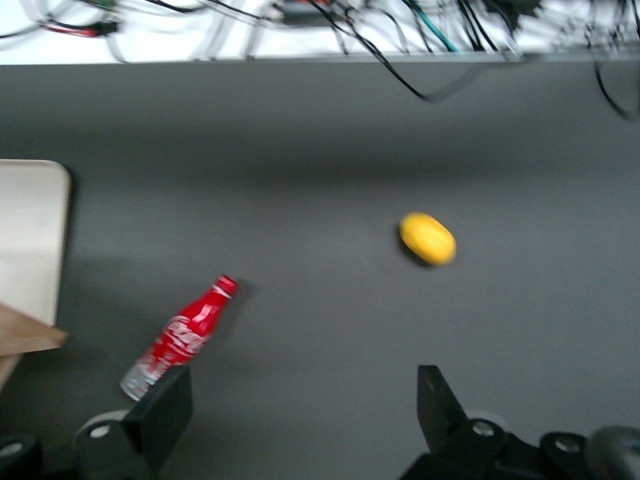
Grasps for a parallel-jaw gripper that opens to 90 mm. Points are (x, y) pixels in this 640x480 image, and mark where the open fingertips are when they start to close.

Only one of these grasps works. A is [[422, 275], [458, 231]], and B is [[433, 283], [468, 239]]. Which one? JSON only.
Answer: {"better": "A", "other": "slips"}

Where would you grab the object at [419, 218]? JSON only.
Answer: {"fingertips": [[409, 259], [440, 221]]}

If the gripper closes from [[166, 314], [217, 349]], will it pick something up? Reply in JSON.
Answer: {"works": true}

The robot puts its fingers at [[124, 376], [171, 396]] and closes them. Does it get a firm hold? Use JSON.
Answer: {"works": false, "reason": "off_balance"}

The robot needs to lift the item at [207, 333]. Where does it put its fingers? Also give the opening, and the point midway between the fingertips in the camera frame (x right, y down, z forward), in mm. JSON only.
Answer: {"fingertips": [[167, 318], [209, 351]], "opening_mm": 73, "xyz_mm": [-186, 130, 526]}

